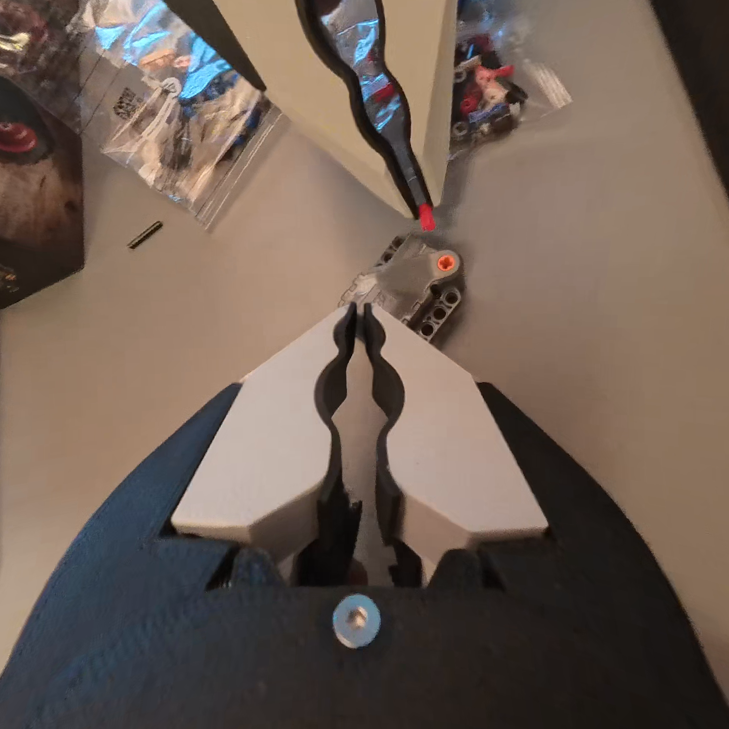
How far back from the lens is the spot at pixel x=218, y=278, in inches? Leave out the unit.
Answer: 8.1
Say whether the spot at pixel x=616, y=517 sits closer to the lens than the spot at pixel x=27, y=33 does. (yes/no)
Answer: yes
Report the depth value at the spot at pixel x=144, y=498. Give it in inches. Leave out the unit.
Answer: 2.7
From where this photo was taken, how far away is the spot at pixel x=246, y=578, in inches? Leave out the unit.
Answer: 2.3
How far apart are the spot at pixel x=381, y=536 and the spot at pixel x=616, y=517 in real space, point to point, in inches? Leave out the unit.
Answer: 4.4
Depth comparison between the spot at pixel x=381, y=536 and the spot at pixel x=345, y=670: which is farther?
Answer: spot at pixel x=381, y=536
